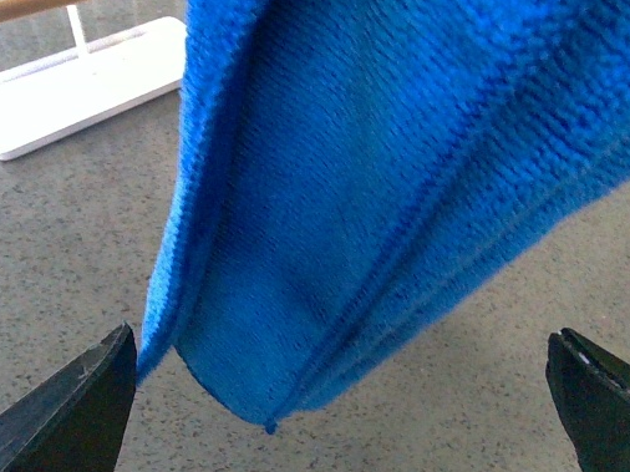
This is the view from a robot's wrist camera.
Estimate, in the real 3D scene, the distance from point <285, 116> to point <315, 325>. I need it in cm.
4.9 cm.
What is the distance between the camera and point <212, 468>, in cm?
27.3 cm.
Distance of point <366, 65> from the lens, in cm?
7.5 cm.
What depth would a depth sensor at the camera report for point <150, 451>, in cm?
27.4 cm.
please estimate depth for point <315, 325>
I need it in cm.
11.4 cm.
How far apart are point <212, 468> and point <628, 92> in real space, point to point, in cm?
27.4 cm.
